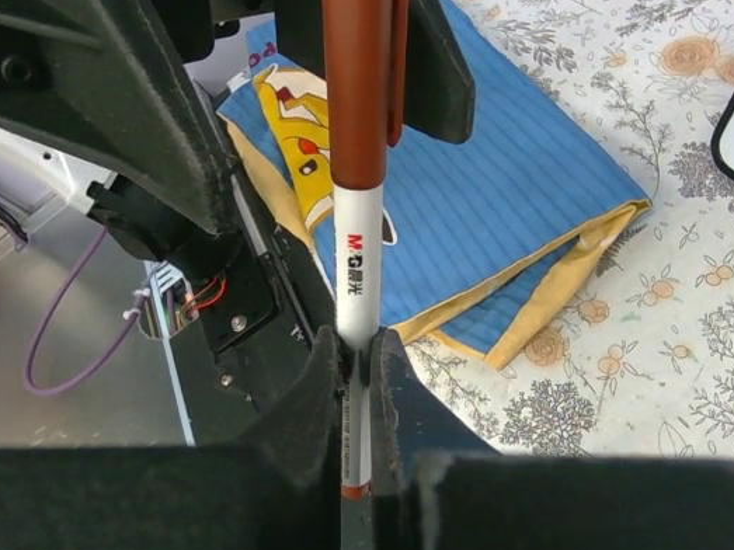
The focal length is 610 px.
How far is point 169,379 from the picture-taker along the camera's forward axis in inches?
21.26

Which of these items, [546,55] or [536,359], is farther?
[546,55]

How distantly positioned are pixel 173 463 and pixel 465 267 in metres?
0.405

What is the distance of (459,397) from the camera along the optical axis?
1.357 ft

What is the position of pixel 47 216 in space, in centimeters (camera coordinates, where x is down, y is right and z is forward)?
(-7.5, -41.2, 77.5)

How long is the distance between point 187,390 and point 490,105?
353mm

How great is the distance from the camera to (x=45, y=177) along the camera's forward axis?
443 mm

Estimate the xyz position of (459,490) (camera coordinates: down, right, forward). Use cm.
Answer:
(1.2, 0.5, 3.3)

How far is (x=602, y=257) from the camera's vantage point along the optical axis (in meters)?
0.414

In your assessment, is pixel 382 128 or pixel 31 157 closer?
pixel 382 128

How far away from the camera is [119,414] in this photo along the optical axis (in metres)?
0.548

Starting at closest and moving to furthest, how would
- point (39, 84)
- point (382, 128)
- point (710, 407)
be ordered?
point (382, 128), point (39, 84), point (710, 407)

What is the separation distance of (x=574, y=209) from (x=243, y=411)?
0.961 ft

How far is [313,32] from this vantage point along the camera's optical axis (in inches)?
5.90

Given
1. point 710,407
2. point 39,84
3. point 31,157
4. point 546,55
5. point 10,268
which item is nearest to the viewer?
point 39,84

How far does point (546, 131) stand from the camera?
1.517 feet

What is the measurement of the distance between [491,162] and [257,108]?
0.285 metres

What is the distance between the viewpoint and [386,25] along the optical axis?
0.099m

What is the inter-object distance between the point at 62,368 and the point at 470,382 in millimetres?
431

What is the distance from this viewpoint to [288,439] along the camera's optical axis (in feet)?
0.258

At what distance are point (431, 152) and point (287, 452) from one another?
0.461 metres

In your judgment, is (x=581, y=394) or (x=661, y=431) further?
(x=581, y=394)

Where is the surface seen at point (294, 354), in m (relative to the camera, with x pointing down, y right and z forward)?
(0.064, -0.059, 0.493)
